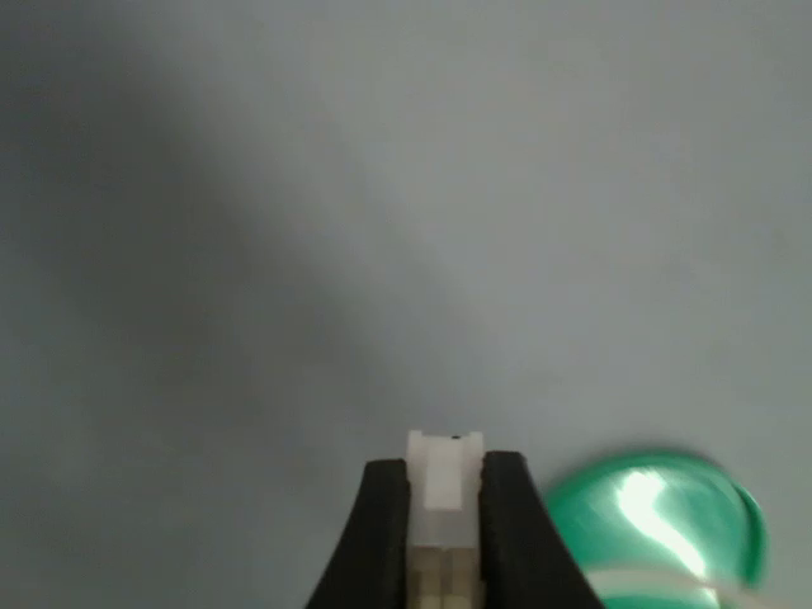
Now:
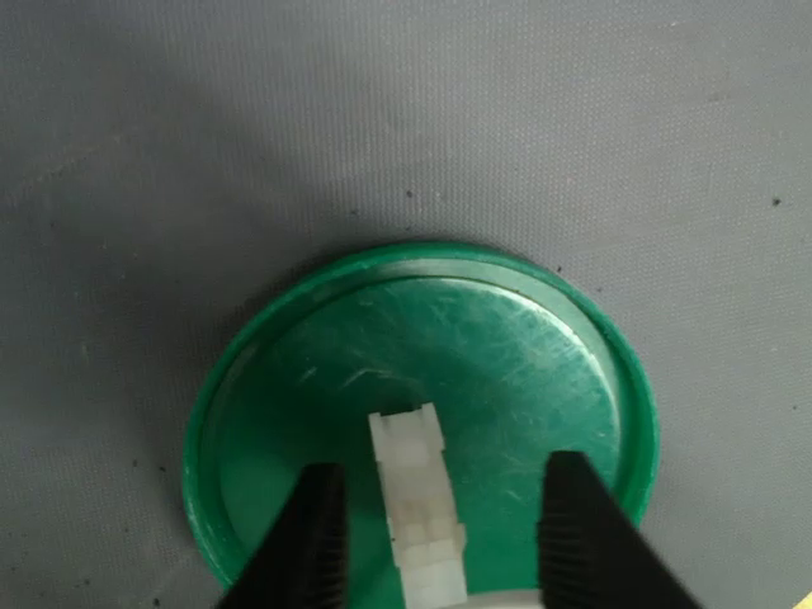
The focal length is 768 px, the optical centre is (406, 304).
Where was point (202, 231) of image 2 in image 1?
[615, 430]
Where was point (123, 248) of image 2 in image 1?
[573, 429]
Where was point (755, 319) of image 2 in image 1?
out of view
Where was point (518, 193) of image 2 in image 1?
[776, 449]
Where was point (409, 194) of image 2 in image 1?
[724, 437]
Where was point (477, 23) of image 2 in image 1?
[790, 365]
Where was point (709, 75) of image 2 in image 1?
out of view
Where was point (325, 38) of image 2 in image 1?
[718, 355]
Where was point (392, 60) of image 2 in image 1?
[744, 372]
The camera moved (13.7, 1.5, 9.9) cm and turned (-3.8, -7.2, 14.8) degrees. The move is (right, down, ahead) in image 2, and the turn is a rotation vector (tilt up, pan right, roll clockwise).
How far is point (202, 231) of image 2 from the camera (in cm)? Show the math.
Match in image 1: (615, 430)
Lens distortion: small
Corrected for the turn = (615, 430) rotated by (3.8, 7.2, -14.8) degrees = (740, 311)
Parallax in x = 740 - 202 = 538 px
Pixels from centre = 740 - 406 = 334 px
Depth = (focal length × move right - pixels from centre × move ahead) / parallax = (768 × 13.7 - 334 × 9.9) / 538 = (10521.6 - 3306.6) / 538 = 7215 / 538 = 13.4 cm
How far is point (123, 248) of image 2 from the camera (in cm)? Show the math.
Match in image 1: (573, 429)
Lens distortion: small
Corrected for the turn = (573, 429) rotated by (3.8, 7.2, -14.8) degrees = (696, 321)
Parallax in x = 696 - 123 = 573 px
Pixels from centre = 696 - 406 = 290 px
Depth = (focal length × move right - pixels from centre × move ahead) / parallax = (768 × 13.7 - 290 × 9.9) / 573 = (10521.6 - 2871) / 573 = 7650.6 / 573 = 13.4 cm
